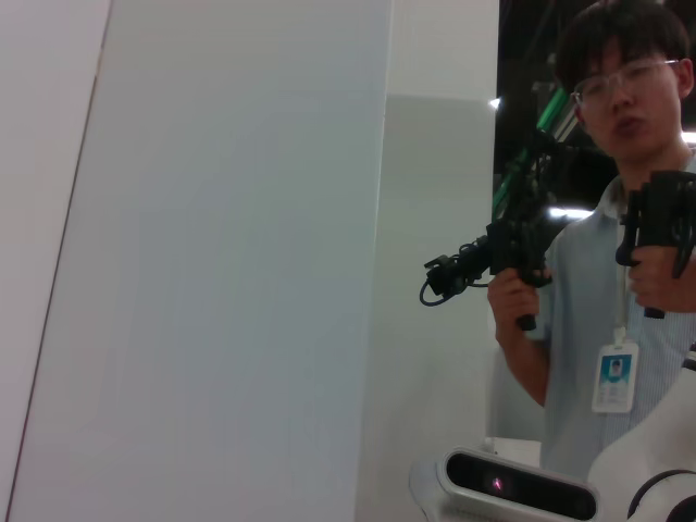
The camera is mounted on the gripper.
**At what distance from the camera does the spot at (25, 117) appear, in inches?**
28.2 in

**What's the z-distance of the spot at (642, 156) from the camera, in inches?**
39.4 in

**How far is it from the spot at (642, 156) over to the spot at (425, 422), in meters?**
1.065 m

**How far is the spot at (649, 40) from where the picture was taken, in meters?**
0.957 m

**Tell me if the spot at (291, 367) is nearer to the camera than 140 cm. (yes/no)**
yes

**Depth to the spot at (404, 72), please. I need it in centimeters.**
213.2 cm

